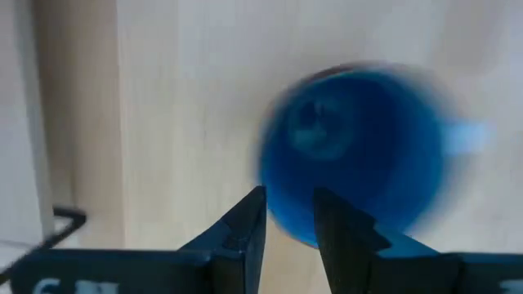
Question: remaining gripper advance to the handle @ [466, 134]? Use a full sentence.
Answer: The fingertips would draw even with the handle @ [466, 134] after a forward move of 3.8 in.

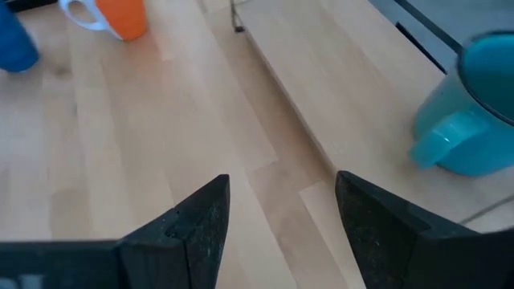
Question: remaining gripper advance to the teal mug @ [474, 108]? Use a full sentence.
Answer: The fingertips would draw even with the teal mug @ [474, 108] after a forward move of 4.3 in.

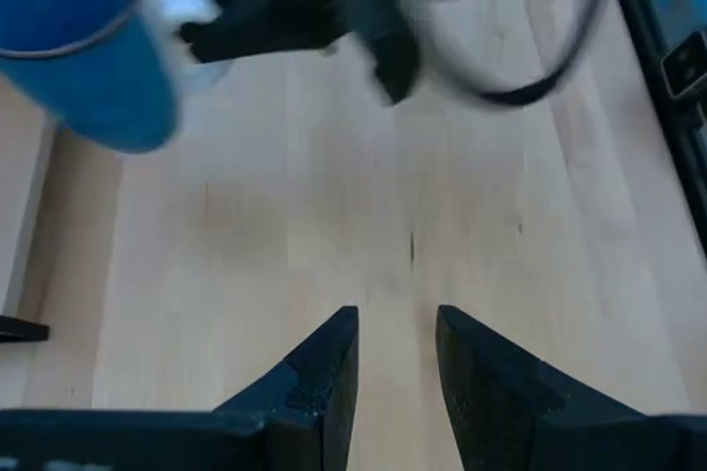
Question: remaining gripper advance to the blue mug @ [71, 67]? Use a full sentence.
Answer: The fingertips would draw even with the blue mug @ [71, 67] after a forward move of 4.3 in.

